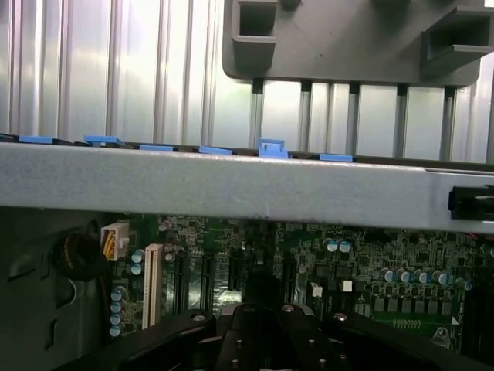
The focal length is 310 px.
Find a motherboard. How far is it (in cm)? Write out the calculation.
Position in the image: (407, 280)
Edges: (113, 275), (472, 289)
Span in pixels = sqrt((472 - 113)^2 + (289 - 275)^2) = 359 px
True span ≈ 27.2 cm
Distance = focal length * true span / span in pixels = 310 * 27.2 / 359 = 23.5 cm
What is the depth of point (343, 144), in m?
0.250
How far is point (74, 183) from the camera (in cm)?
8.0
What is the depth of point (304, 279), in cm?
23.3
